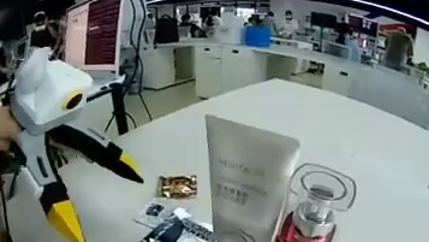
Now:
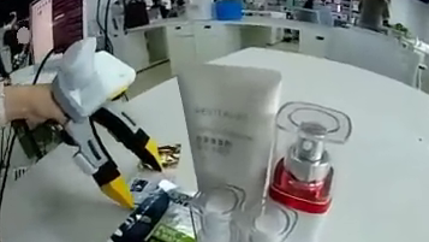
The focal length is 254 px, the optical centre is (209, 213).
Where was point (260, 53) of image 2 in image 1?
[283, 85]
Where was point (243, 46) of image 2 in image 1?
[268, 75]
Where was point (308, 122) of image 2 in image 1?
[317, 186]
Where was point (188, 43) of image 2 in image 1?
[214, 66]
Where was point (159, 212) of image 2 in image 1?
[172, 239]
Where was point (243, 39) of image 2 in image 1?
[269, 67]
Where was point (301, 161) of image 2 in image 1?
[306, 220]
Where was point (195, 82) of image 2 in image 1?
[222, 137]
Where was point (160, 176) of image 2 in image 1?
[176, 204]
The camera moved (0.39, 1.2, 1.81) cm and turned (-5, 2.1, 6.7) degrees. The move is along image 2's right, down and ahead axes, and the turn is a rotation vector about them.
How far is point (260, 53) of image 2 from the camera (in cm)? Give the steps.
Match in image 1: (283, 85)
Lens distortion: too large to triangulate
Depth ≈ 85.7 cm
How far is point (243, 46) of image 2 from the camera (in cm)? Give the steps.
Match in image 1: (268, 75)
Lens distortion: too large to triangulate
Depth ≈ 248.1 cm
